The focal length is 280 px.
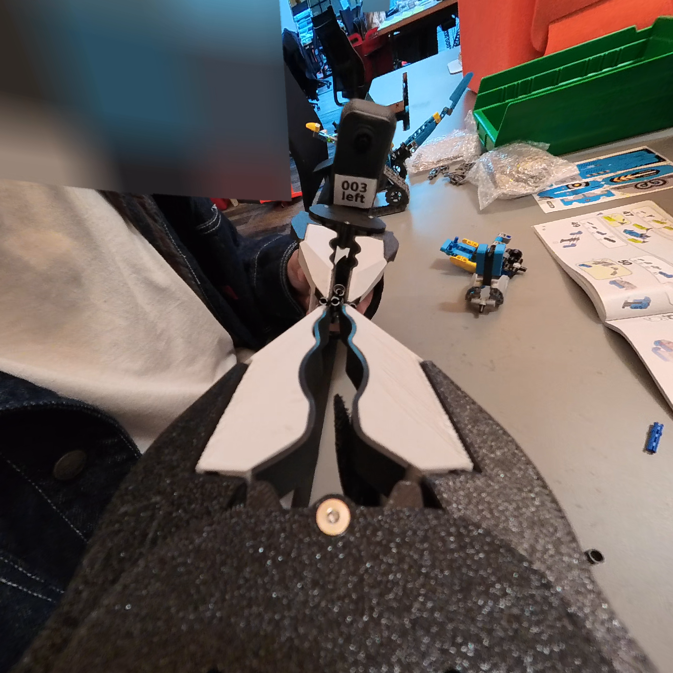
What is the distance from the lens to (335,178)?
0.261 meters

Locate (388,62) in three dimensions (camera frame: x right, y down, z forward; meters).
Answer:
(0.456, -2.417, 2.489)

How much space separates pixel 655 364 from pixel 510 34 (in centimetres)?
69.0

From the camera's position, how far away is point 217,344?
327 mm

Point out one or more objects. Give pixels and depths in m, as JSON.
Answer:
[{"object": "open booklet", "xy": [619, 262], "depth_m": 0.296}, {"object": "green bin", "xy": [582, 98], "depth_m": 0.425}, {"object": "sticker sheet", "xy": [600, 178], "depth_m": 0.417}, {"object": "blue part-built model", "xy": [484, 265], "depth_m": 0.299}]

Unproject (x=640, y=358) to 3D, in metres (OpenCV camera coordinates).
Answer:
(0.264, 0.019, 0.245)

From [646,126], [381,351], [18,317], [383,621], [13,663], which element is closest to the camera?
[383,621]

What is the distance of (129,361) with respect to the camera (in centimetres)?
23.0

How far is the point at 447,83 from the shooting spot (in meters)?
1.008

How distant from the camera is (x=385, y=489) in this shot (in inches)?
2.87

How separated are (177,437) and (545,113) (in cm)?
64.4

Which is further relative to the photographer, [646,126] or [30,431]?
[646,126]

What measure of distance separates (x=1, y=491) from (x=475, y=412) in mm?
241

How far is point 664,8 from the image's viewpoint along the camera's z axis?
19.49 inches

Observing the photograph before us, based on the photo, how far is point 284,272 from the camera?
0.312 meters

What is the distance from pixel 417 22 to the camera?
2.235 metres

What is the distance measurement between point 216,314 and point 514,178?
0.470 meters

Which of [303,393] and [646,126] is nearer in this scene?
[303,393]
